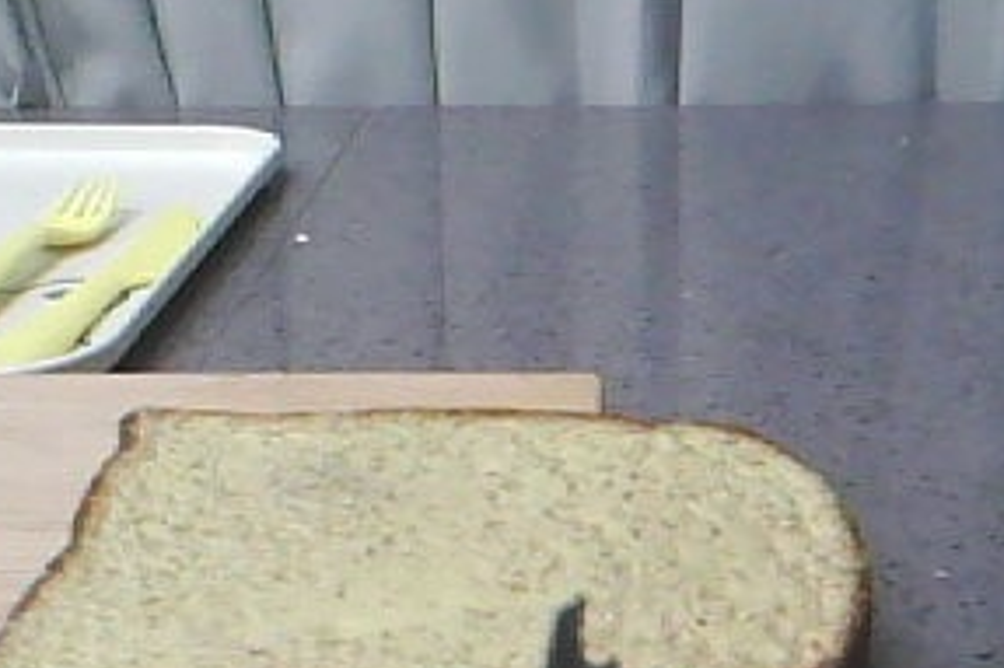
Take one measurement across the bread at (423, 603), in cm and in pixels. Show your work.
Real span: about 14.0 cm
Endpoints: (11, 618), (864, 589)
Span in pixels = sqrt((864 - 11)^2 + (618 - 589)^2) = 853 px
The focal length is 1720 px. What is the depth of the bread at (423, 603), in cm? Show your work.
Depth = focal length * real span / span in pixels = 1720 * 14.0 / 853 = 28.2 cm
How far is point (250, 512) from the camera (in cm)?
31.3
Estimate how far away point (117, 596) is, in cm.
28.6
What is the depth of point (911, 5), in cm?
73.7
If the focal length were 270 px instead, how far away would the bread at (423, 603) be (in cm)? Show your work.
Depth = focal length * real span / span in pixels = 270 * 14.0 / 853 = 4.4 cm
